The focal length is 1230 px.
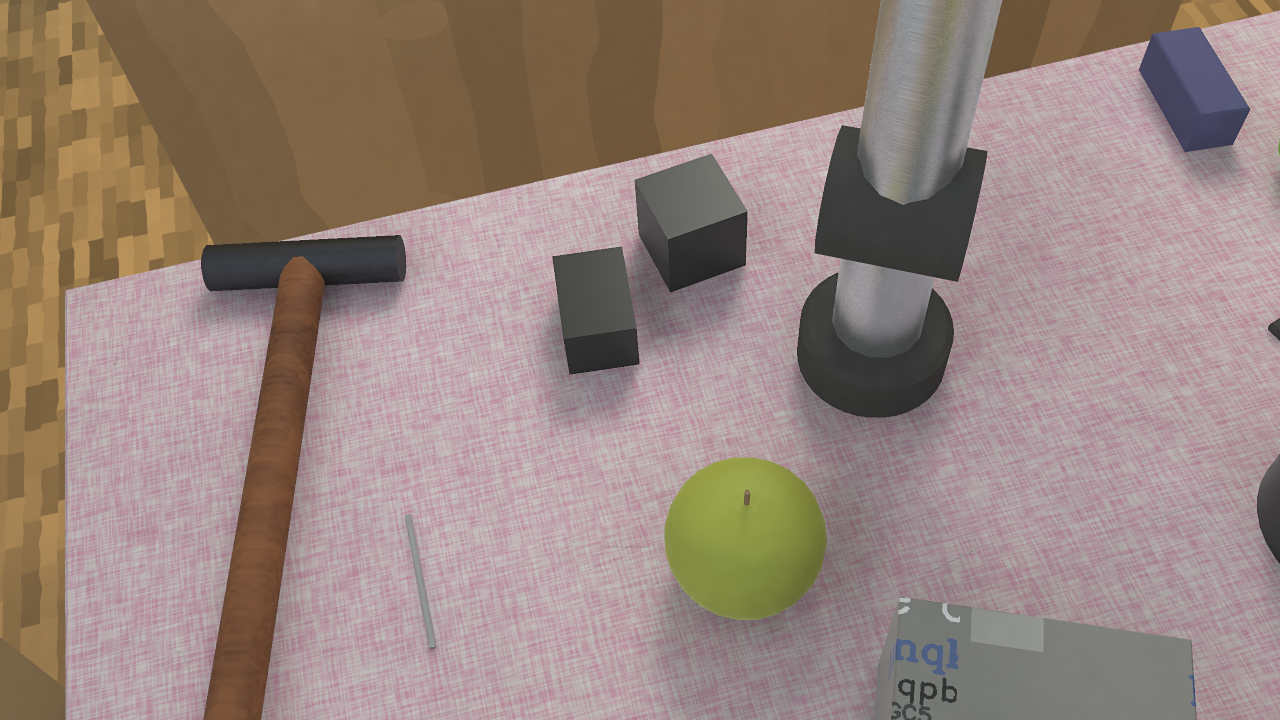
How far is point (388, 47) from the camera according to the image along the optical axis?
107.4cm

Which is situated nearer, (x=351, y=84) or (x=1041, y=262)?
(x=1041, y=262)

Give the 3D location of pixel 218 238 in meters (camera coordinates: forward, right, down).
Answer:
(1.205, -0.413, -0.119)

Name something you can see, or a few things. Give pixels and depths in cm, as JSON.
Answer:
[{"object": "block", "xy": [691, 222], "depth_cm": 66.2}]

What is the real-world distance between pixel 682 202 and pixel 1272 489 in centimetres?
32.6

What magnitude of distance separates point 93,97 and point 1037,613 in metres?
1.524

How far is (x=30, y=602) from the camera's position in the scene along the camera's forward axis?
4.150 feet

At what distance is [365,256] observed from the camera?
0.688 m

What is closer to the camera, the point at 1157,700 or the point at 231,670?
the point at 1157,700

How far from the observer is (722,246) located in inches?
26.77

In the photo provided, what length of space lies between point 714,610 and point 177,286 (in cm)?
37.6

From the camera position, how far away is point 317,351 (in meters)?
0.684

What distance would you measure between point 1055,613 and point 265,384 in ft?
1.349

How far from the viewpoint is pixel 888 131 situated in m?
0.507

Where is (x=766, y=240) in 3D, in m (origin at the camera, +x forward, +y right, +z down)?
(0.713, 0.073, -0.069)

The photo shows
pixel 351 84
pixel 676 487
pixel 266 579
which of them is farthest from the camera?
pixel 351 84

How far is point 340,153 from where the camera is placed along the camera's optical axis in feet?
3.799

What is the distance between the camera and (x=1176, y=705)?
1.550 feet
